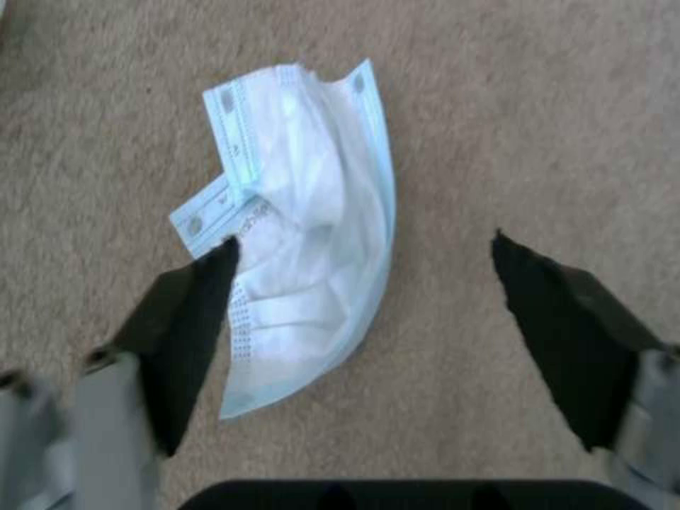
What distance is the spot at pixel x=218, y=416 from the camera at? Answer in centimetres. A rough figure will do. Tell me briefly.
The z-distance from the camera to the spot at pixel x=218, y=416 is 16 cm.

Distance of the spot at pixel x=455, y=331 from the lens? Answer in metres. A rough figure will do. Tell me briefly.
The distance between the lens and the spot at pixel x=455, y=331 is 0.18 m.

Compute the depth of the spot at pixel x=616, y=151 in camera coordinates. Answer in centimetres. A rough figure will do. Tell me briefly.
The depth of the spot at pixel x=616, y=151 is 21 cm.

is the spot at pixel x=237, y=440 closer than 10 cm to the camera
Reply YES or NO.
NO.

